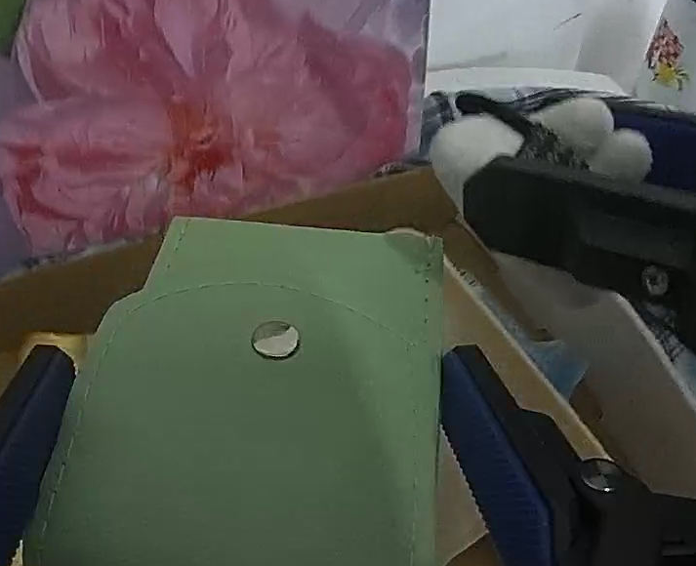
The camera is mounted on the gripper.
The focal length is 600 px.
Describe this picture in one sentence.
A gripper with blue-padded jaws is around a green stitched pouch above an open box, with a large pink flower print behind it.
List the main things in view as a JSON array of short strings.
["pouch", "gripper jaws", "open box", "flower print", "fluffy white object", "plaid fabric"]
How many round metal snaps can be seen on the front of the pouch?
Just one
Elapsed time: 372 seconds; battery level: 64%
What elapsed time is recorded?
The elapsed time is 372 seconds.
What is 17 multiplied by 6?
17 multiplied by 6 is 102.
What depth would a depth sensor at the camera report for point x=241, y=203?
25.2 centimetres
